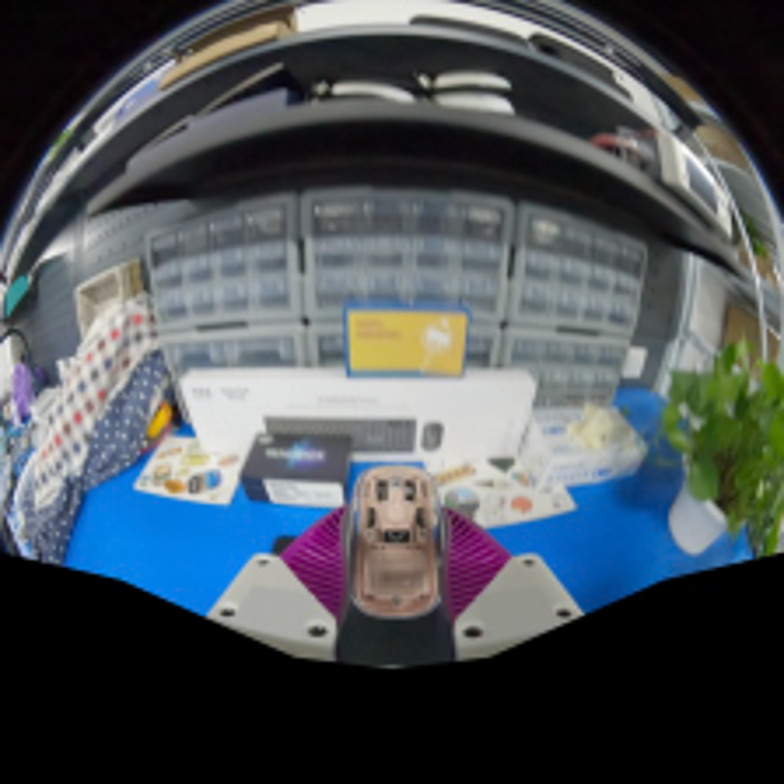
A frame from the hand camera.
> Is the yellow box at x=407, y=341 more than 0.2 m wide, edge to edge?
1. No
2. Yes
1. No
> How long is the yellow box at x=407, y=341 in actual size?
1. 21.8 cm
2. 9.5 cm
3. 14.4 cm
3. 14.4 cm
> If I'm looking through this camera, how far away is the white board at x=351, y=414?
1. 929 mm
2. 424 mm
2. 424 mm
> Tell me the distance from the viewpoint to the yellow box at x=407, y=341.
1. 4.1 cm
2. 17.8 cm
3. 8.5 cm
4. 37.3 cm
4. 37.3 cm
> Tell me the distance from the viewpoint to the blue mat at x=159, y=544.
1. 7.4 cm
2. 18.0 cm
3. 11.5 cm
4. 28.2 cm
4. 28.2 cm
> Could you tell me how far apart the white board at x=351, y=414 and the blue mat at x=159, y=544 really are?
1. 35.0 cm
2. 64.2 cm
1. 35.0 cm
